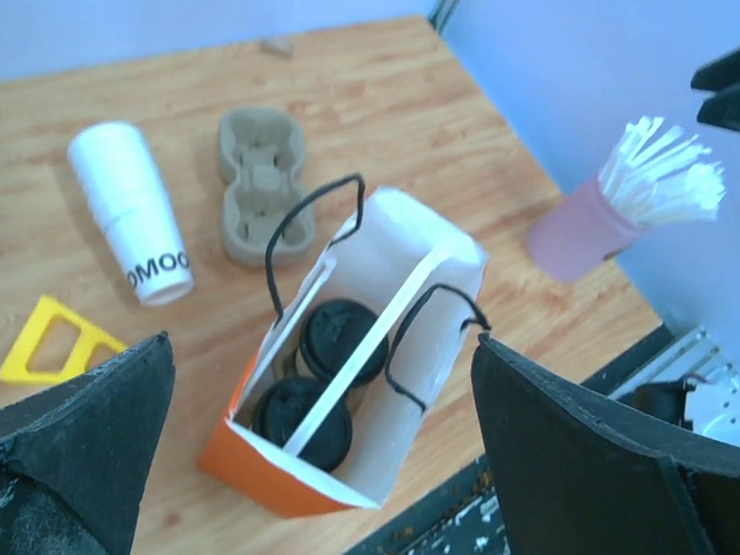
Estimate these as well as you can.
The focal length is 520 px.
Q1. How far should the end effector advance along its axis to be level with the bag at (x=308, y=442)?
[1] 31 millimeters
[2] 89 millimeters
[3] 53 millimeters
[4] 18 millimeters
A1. 2

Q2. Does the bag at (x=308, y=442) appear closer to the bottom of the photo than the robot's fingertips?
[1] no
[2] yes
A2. 2

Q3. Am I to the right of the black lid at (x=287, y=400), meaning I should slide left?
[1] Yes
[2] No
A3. 1

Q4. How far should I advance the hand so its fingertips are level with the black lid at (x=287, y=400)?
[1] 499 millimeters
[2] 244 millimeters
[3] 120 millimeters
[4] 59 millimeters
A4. 3

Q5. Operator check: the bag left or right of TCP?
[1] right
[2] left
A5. 2

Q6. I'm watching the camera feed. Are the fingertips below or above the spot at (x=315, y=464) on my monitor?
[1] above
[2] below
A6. 1

